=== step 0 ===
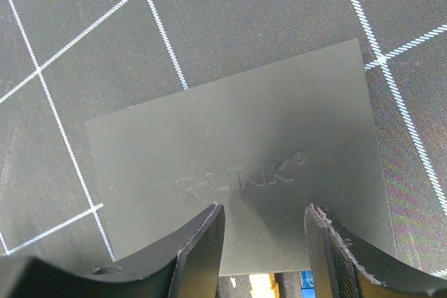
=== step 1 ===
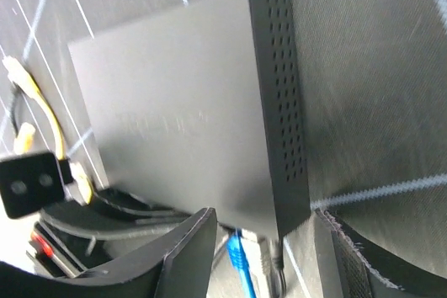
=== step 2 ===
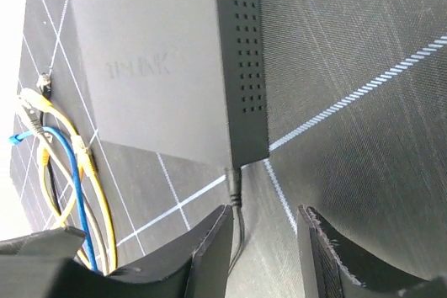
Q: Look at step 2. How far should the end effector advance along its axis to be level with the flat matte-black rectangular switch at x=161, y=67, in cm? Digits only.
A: 6.9
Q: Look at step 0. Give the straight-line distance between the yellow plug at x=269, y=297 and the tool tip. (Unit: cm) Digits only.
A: 5.4
